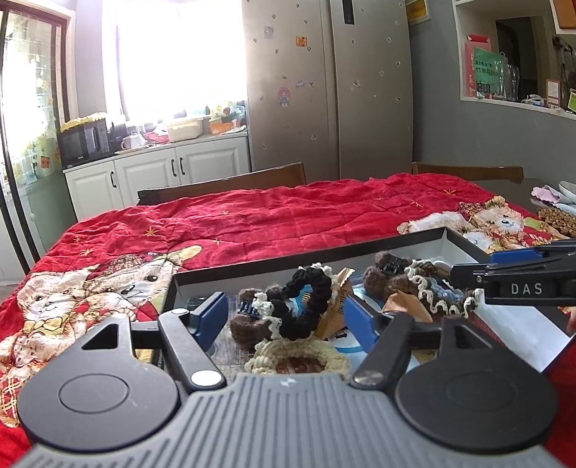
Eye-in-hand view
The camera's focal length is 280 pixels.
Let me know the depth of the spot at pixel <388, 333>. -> 8.4cm
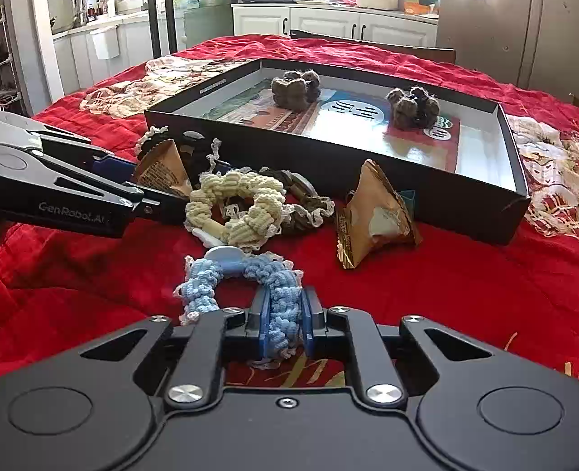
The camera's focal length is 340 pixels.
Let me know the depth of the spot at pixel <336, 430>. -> 5.0cm
